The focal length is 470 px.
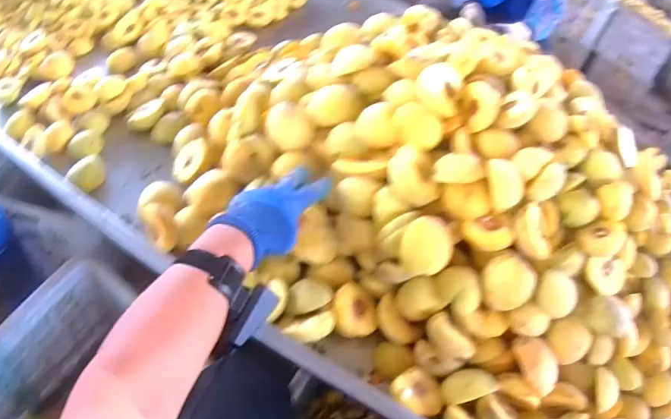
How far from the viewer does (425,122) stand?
1.941ft

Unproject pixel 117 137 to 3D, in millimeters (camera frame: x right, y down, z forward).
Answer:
(-404, -150, 804)

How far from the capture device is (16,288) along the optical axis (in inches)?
36.50

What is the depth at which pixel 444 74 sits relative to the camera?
0.603 meters

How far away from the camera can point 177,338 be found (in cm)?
36.4

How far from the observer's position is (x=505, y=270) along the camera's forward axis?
53.9 centimetres

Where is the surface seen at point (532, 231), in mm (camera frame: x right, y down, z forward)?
(239, 20, 534)

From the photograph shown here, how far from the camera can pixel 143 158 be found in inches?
30.65

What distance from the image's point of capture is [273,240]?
496 millimetres

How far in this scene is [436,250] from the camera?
544 millimetres

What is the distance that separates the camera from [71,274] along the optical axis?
29.55 inches
